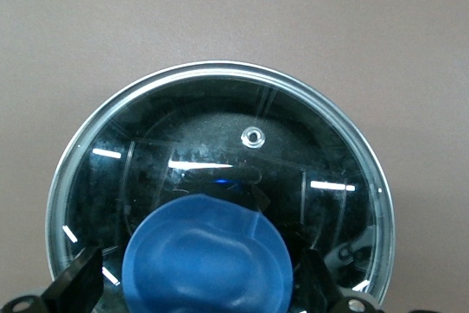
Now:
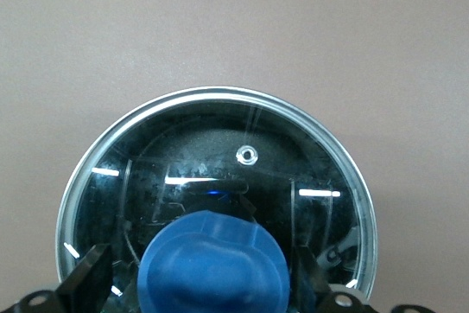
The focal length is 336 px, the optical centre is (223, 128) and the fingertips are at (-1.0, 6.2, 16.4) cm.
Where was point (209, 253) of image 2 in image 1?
[203, 241]
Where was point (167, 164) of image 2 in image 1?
[167, 144]
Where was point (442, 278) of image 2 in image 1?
[463, 284]
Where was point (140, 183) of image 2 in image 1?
[135, 163]
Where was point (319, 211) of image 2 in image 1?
[330, 203]
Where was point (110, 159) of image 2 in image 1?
[105, 136]
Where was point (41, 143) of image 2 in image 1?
[43, 119]
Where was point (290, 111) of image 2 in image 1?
[304, 92]
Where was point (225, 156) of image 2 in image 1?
[229, 138]
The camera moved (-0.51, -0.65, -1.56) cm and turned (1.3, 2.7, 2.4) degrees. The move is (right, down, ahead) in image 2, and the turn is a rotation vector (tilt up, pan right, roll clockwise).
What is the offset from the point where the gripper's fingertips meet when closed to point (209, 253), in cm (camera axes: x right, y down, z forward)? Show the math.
Same point in image 1: (203, 241)
Lens distortion: small
With the camera's turn undone = (203, 241) rotated by (-1.3, -2.7, -2.4) degrees = (192, 251)
Disparity in x = 192 - 209 = -17 px
Pixels from centre = 192 - 223 = -31 px
Depth = (focal length × move right - pixels from centre × move ahead) / disparity = (336 × (-0.51) - (-31) × (-1.56)) / (-17) = (-171.36 - 48.36) / (-17) = -219.72 / (-17) = 12.9 cm
Right of the camera = (x - centre x) × depth / focal length = (209 - 223) × 12.9 / 336 = -0.5 cm
Down from the camera = (y - centre y) × depth / focal length = (253 - 128) × 12.9 / 336 = 4.8 cm
From the fingertips = (right, down, depth) - fingertips = (-0.5, 4.8, 12.9) - (-1.0, 6.2, 16.4) = (0.5, -1.4, -3.5) cm
Would closing now pinch that exact spot? maybe
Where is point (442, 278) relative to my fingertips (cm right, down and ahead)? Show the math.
Same point in image 1: (463, 284)
Lens distortion: small
With the camera's turn undone = (463, 284) rotated by (-1.3, -2.7, -2.4) degrees = (448, 278)
Disparity in x = 448 - 442 = 6 px, too small to triangulate
Depth by eye ≈ 26.6 cm
Right of the camera ≈ 17.6 cm
Down from the camera ≈ 12.1 cm
From the fingertips = (right, down, depth) - fingertips = (17.6, 12.1, 26.6) - (-1.0, 6.2, 16.4) = (18.6, 5.9, 10.2) cm
Would closing now pinch that exact spot? no
